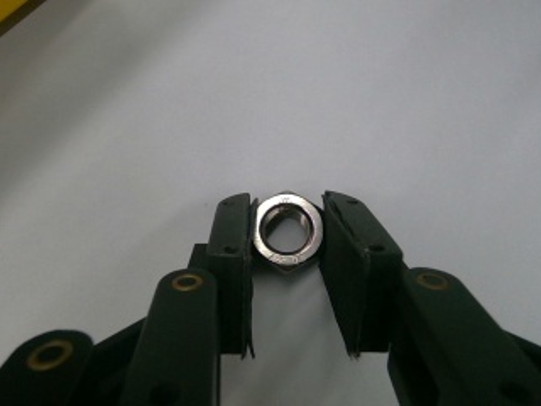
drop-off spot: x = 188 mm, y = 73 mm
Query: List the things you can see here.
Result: A metal hex nut, two dark gripper fingers, a light grey surface and a bit of something yellow in the top left corner.
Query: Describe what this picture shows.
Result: A dark two-fingered gripper has its jaws on either side of a shiny metal hex nut, above a plain light grey surface.
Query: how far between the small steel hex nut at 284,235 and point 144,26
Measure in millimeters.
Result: 99 millimetres.
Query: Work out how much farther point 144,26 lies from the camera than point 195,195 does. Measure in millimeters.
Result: 21 millimetres.
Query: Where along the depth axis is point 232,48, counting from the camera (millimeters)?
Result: 134 millimetres.
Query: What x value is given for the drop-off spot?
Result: 188 mm
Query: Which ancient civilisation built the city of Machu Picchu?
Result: The Inca
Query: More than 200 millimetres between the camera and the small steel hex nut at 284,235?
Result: Nope.
